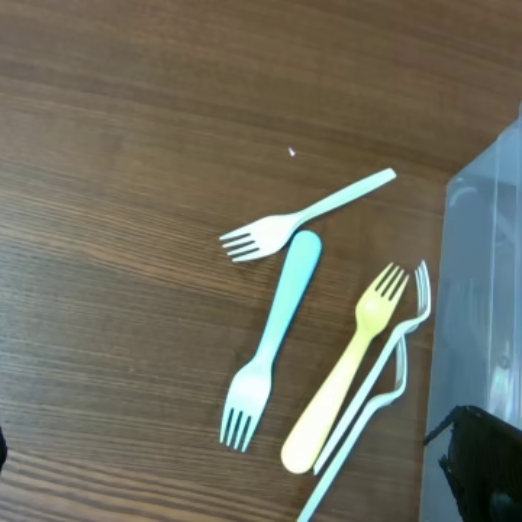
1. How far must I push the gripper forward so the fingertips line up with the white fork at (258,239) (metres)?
Approx. 0.240 metres
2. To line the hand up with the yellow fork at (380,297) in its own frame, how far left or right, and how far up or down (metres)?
Right: 0.111 metres, down: 0.100 metres
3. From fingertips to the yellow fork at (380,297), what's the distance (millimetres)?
Approx. 268 millimetres
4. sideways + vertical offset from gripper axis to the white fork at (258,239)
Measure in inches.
Right: 0.9 inches, down: 2.5 inches
